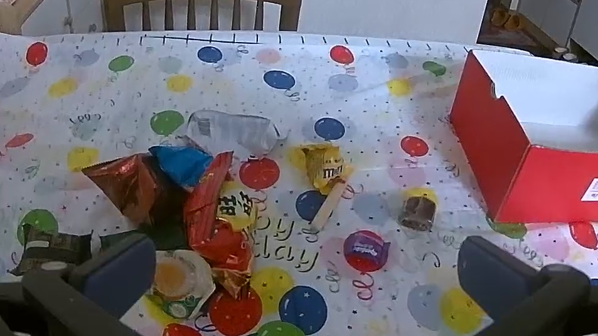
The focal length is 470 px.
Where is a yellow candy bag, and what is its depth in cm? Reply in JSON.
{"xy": [325, 164], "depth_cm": 48.6}
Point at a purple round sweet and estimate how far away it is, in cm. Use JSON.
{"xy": [365, 248], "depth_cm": 42.6}
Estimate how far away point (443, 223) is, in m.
0.463
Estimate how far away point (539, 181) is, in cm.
43.2
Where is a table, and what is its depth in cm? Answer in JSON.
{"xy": [118, 93], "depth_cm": 60.1}
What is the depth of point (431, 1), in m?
1.486
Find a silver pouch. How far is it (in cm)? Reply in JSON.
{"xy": [231, 130], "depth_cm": 52.0}
